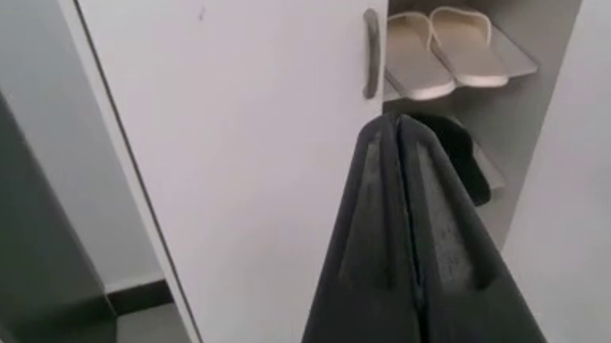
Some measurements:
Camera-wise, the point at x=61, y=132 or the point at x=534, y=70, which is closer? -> the point at x=534, y=70
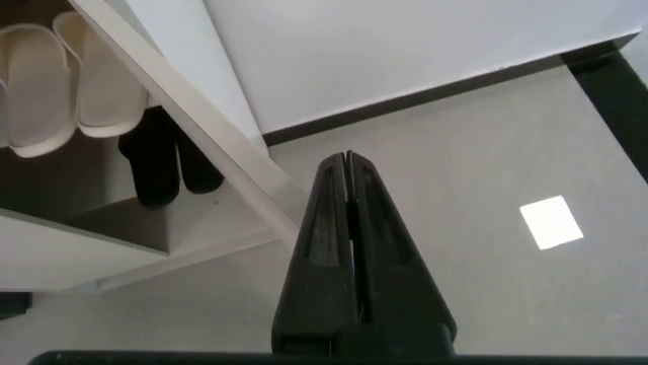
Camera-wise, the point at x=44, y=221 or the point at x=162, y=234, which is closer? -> the point at x=44, y=221
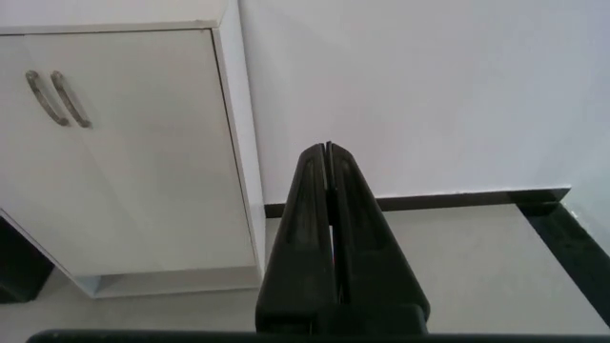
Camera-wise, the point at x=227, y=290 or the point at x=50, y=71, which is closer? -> the point at x=50, y=71
